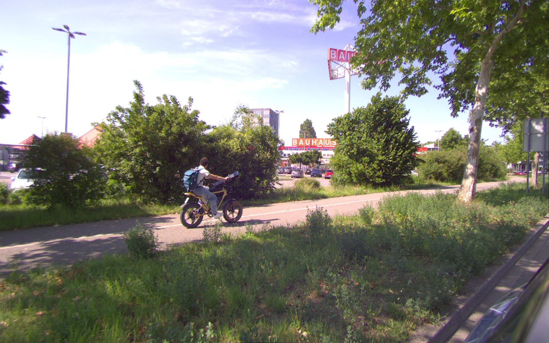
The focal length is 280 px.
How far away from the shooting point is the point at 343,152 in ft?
62.5

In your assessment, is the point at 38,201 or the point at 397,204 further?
the point at 38,201

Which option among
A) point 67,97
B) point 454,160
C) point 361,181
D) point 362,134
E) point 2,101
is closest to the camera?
point 2,101

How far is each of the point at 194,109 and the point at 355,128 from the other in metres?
14.1

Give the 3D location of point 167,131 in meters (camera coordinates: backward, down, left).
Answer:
(-9.49, -1.17, 3.45)

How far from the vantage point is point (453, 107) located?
1277 cm

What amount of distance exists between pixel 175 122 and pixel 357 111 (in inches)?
604

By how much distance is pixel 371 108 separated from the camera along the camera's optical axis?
759 inches

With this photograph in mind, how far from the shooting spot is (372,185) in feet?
59.7

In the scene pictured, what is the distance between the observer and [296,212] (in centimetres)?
908

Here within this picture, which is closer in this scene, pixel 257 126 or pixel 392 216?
pixel 392 216

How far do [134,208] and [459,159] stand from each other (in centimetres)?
3195

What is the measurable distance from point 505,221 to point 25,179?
505 inches

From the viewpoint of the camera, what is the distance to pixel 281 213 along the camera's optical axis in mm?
8770

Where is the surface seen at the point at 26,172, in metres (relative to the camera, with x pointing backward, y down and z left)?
(-8.54, 0.12, 7.36)

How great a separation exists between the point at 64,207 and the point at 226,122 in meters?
7.39

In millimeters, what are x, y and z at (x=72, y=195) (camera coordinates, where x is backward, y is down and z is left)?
(-8331, 779, 5813)

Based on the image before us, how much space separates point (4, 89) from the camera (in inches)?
299

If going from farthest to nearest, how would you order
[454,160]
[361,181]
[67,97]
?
[454,160], [67,97], [361,181]

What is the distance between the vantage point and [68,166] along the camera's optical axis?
8.66 metres

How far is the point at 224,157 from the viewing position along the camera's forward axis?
37.9 ft

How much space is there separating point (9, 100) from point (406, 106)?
833 inches

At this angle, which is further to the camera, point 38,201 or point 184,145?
point 184,145
